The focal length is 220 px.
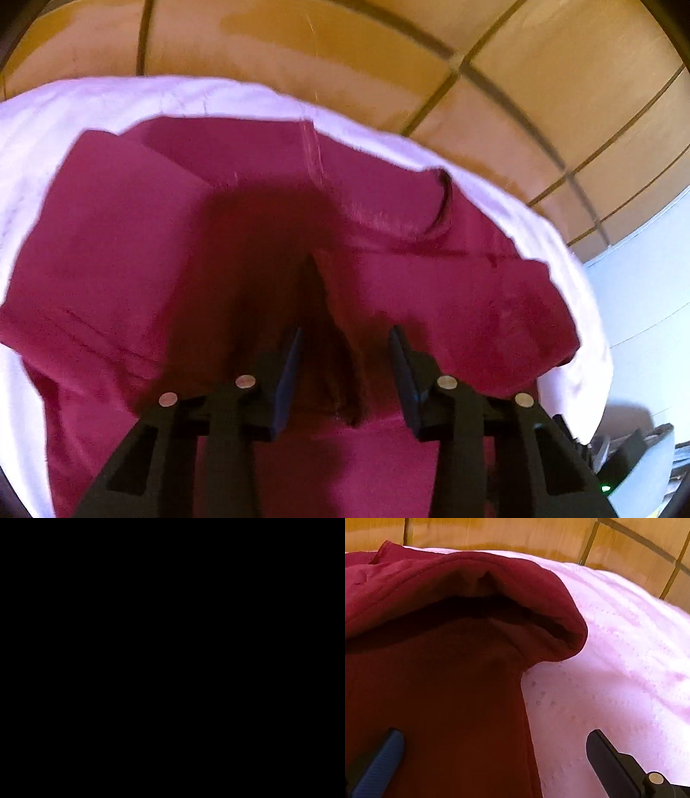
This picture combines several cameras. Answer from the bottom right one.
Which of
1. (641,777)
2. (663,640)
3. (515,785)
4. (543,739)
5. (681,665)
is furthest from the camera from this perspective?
(663,640)

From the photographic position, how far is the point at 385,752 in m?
0.071

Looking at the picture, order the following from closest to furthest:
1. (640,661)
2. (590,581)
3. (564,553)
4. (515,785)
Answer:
(515,785)
(640,661)
(590,581)
(564,553)

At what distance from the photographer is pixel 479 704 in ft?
0.368

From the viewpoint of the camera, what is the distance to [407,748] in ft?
0.280

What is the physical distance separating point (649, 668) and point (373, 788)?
27.1 centimetres

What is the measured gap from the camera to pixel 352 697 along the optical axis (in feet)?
0.295

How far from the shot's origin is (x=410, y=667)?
0.115 metres

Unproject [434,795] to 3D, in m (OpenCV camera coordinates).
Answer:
(-0.033, 0.057, 0.074)

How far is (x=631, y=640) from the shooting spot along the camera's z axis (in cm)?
26.3

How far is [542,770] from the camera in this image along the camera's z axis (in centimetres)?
10.8

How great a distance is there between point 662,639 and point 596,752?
1.012 feet

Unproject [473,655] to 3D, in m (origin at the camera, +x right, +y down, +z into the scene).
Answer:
(-0.027, -0.002, 0.137)

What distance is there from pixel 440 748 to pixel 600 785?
91mm

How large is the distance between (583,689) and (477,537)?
1.208ft

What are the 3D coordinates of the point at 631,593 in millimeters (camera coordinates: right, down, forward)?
(250, -141, 424)

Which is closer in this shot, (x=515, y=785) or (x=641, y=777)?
(x=641, y=777)

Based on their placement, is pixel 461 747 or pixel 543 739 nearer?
pixel 461 747

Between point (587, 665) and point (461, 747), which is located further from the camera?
point (587, 665)

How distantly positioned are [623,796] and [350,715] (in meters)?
0.127

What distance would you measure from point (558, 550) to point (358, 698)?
480mm

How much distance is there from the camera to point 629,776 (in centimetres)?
6.6

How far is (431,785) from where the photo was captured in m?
0.077
